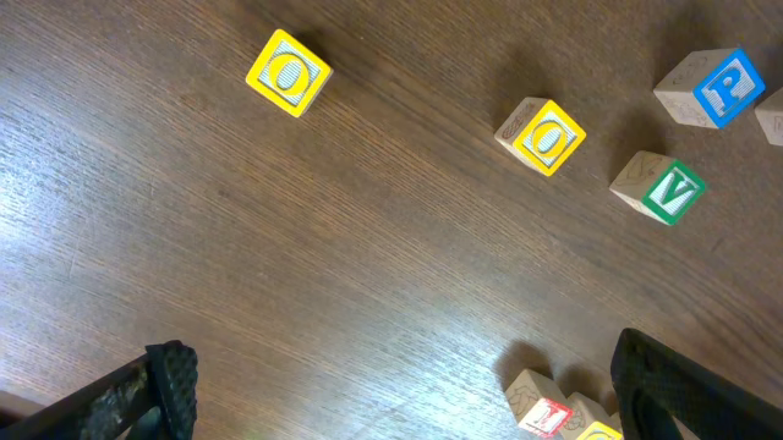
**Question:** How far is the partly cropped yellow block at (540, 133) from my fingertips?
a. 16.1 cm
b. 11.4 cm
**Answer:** a. 16.1 cm

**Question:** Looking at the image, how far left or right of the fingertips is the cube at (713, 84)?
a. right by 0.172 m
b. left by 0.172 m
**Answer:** a. right by 0.172 m

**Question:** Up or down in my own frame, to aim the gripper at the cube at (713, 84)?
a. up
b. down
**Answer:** a. up

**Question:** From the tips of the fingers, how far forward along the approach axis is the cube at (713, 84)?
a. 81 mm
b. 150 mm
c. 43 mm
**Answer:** b. 150 mm

